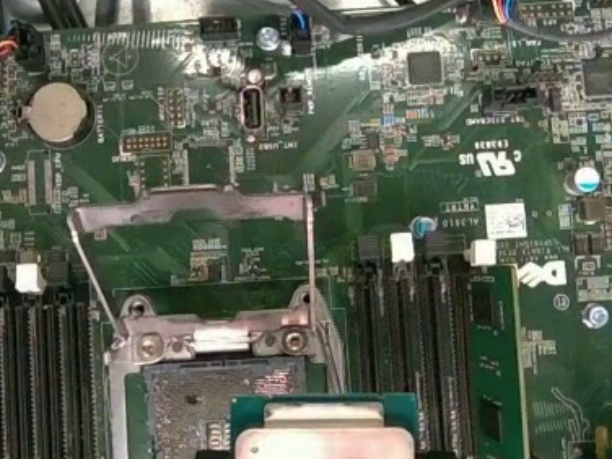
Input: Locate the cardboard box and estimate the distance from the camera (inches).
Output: This image doesn't seem to have a cardboard box in it.
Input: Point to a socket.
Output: [181, 428]
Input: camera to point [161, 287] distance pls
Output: 8 in
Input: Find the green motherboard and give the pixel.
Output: [254, 150]
